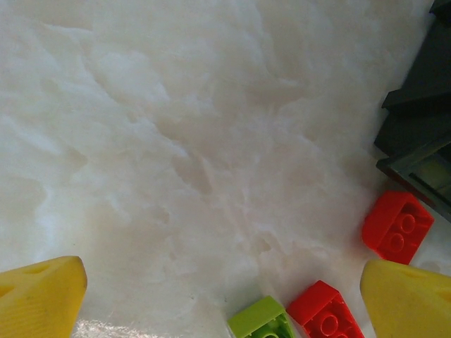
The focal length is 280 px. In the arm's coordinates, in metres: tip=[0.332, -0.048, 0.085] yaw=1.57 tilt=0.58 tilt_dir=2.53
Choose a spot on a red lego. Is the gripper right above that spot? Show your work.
Red lego: at (398, 223)
Going straight down, the gripper lands at: (179, 231)
Error right in the image ~ 0.144 m
Error up in the image ~ 0.000 m
Image right, in the arm's axes = (cos(yaw), sin(yaw)) = (cos(1.57), sin(1.57)) = (0.001, 1.000)
Image up, in the arm's axes = (-sin(yaw), cos(yaw)) = (-1.000, 0.001)
Move = error right * image right + error up * image up = 0.144 * (0.001, 1.000) + 0.000 * (-1.000, 0.001) = (0.000, 0.144) m
New position = tip + move = (0.332, -0.048) + (0.000, 0.144) = (0.332, 0.096) m
Distance to move = sqrt(0.000**2 + 0.144**2) = 0.144 m
Lined up (within 0.02 m)? 0.144 >= 0.02, so no
